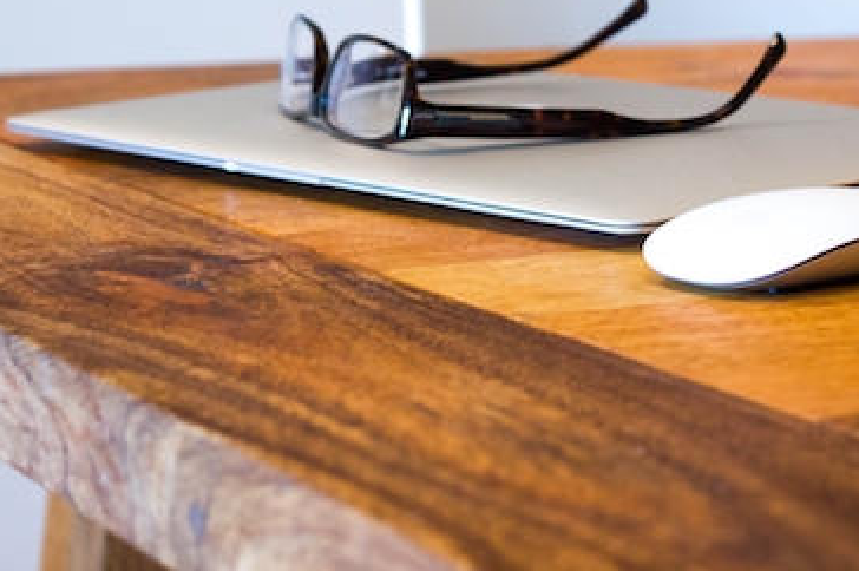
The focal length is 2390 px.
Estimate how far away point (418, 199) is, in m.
0.783
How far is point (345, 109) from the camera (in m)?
0.868
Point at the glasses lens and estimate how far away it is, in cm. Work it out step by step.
Position in the image: (364, 90)
Endpoints: (359, 138), (371, 41)
Apparent size = sqrt((371 - 359)^2 + (138 - 41)^2) = 98 px
True size: about 3.5 cm
Distance from the camera = focal length * true size / apparent size = 2390 * 3.5 / 98 = 85.4 cm
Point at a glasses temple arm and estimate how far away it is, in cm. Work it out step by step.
Position in the image: (574, 119)
Endpoints: (409, 133), (777, 62)
Apparent size = sqrt((777 - 409)^2 + (133 - 62)^2) = 375 px
True size: about 12.7 cm
Distance from the camera = focal length * true size / apparent size = 2390 * 12.7 / 375 = 80.9 cm
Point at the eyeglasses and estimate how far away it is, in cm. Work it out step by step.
Position in the image: (402, 114)
Endpoints: (279, 90), (746, 100)
Apparent size = sqrt((746 - 279)^2 + (100 - 90)^2) = 467 px
True size: about 16.7 cm
Distance from the camera = focal length * true size / apparent size = 2390 * 16.7 / 467 = 85.5 cm
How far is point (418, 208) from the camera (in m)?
0.797
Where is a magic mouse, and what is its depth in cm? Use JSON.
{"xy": [817, 239], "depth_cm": 66.2}
